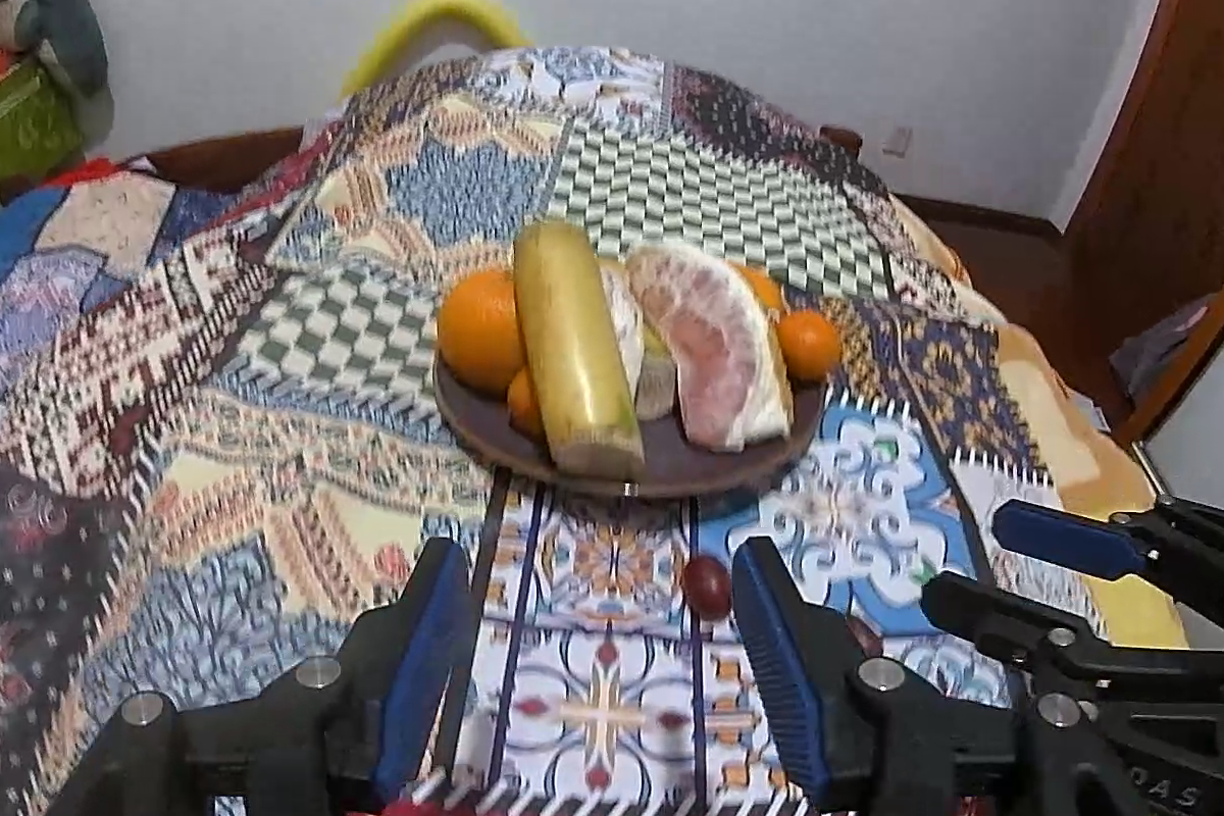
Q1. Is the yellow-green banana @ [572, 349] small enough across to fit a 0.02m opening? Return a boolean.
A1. False

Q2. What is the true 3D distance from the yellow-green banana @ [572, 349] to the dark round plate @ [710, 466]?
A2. ~0.075m

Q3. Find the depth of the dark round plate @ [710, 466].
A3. ~0.256m

